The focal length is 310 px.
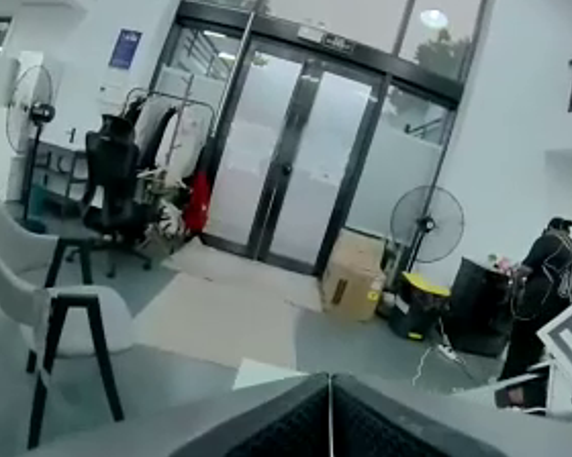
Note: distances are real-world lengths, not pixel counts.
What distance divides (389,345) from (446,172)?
1.980m

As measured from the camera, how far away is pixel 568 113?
254.5cm

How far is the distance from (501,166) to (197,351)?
3478mm

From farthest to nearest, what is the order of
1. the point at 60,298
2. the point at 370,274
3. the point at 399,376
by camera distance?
the point at 370,274 > the point at 399,376 > the point at 60,298

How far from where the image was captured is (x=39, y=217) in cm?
272.2

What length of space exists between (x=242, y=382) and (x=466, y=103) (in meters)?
3.639

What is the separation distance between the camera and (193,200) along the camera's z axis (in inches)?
118.32

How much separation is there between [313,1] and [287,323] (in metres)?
3.465

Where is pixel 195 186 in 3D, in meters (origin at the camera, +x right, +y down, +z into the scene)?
(-0.895, -0.409, 2.991)

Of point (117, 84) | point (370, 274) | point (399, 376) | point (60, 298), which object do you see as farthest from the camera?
point (117, 84)

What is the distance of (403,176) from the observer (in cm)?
333.0

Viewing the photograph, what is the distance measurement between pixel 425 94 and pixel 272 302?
2.825 meters

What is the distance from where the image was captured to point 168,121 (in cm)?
280.2

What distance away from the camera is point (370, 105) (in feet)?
10.554

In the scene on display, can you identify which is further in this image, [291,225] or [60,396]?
[291,225]

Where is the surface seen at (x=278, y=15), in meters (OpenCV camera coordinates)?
(-0.134, -2.440, 3.124)

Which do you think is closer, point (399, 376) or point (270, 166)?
point (399, 376)

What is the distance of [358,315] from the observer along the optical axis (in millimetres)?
2701

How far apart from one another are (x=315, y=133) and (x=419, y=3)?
2106mm

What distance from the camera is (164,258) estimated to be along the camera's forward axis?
9.201ft

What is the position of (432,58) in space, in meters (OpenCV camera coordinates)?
(1.668, -2.023, 3.082)

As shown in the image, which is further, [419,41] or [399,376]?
[419,41]

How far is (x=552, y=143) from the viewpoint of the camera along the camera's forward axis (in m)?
2.762
